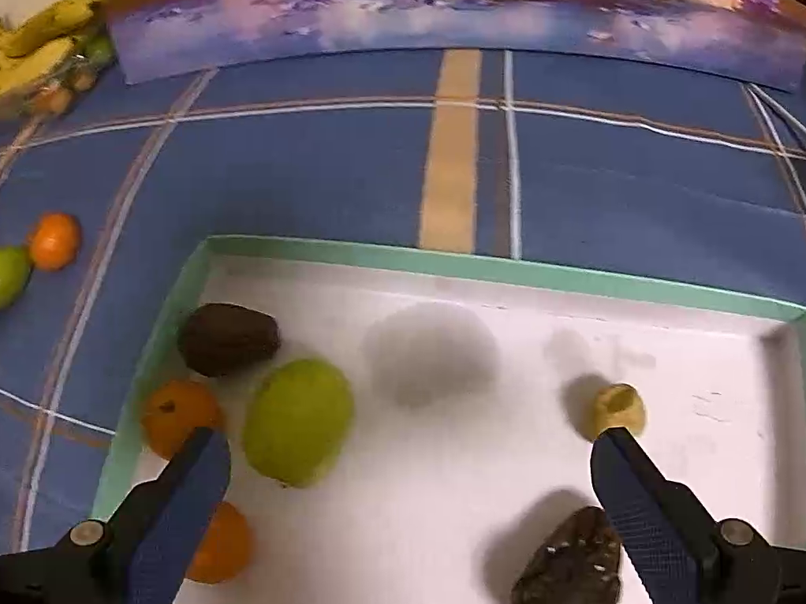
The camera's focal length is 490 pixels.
**Question:** Turn the image a quarter turn counterclockwise. Which of the dark brown fruit seen at (565,596) or the green fruit seen at (297,425) would then be further left?
**Answer:** The green fruit

**Question:** If the image were displayed upside down on a monitor, which of the green fruit seen at (297,425) or the dark brown fruit seen at (565,596) would a viewer see further up the screen?
**Answer:** The dark brown fruit

**Question:** From the viewpoint of someone looking back toward the camera, is the dark brown fruit seen at (565,596) on their left or right?
**Answer:** Left

**Question:** Which is horizontally closer to the right edge of the image, the green fruit seen at (297,425) or the dark brown fruit seen at (565,596)?
**Answer:** The dark brown fruit

